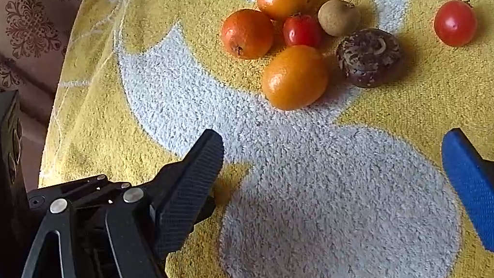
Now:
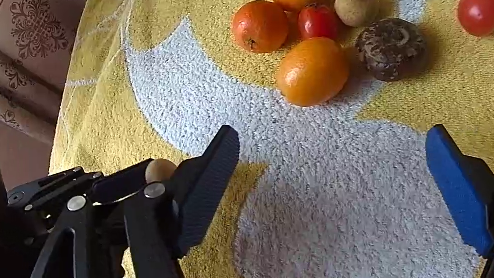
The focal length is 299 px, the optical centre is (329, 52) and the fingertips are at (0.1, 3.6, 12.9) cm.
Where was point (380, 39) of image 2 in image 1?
[359, 48]
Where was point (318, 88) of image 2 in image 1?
[300, 93]
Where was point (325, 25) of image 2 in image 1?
[308, 34]
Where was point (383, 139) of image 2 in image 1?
[361, 142]
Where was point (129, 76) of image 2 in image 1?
[121, 79]
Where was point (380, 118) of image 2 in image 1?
[358, 123]
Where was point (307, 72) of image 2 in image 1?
[289, 78]
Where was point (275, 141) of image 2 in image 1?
[259, 143]
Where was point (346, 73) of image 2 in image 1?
[326, 79]
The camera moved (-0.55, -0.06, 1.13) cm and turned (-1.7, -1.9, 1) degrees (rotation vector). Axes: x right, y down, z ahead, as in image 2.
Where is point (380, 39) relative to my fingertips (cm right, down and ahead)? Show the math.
Same point in image 1: (359, 48)
Lens distortion: too large to triangulate
Depth ≈ 17.1 cm
Right of the camera = (x - centre x) * depth / focal length = (380 - 329) * 17.1 / 299 = 2.9 cm
Down from the camera = (y - centre y) * depth / focal length = (39 - 52) * 17.1 / 299 = -0.7 cm
Offset = (right, down, depth) - fingertips = (2.9, -0.7, 17.1) - (0.1, 3.6, 12.9) = (2.8, -4.3, 4.2) cm
Would the fingertips close on that exact spot? no
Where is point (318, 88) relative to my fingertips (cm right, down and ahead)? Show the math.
Same point in image 1: (300, 93)
Lens distortion: small
Without the rotation = (300, 93) rotated by (1.7, 1.9, -1) degrees = (311, 84)
Shift in x = 311 - 318 = -7 px, too small to triangulate
Depth ≈ 17.0 cm
Right of the camera = (x - centre x) * depth / focal length = (318 - 329) * 17.0 / 299 = -0.6 cm
Down from the camera = (y - centre y) * depth / focal length = (88 - 52) * 17.0 / 299 = 2.0 cm
Offset = (right, down, depth) - fingertips = (-0.6, 2.0, 17.0) - (0.1, 3.6, 12.9) = (-0.7, -1.6, 4.1) cm
Would the fingertips close on that exact spot? no
